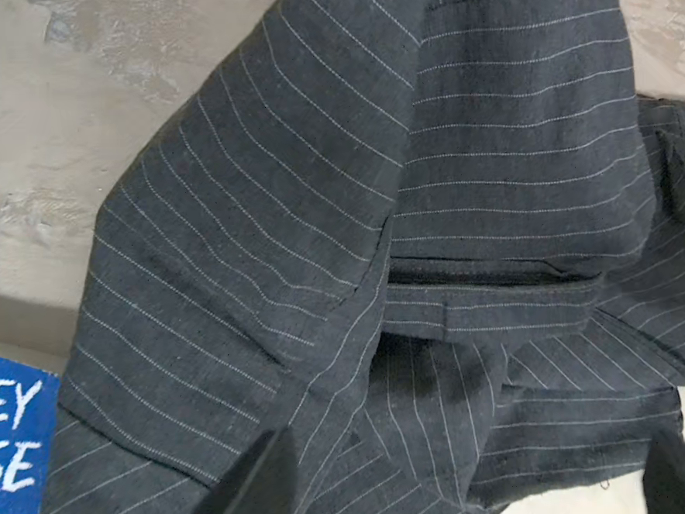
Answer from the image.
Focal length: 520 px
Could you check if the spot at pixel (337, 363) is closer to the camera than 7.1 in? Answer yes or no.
No.
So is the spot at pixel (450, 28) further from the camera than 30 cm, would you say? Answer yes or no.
No.
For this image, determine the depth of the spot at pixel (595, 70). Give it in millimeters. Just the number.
174
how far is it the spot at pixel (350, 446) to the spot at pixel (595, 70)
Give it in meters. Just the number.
0.218
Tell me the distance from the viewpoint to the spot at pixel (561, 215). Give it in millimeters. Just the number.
199
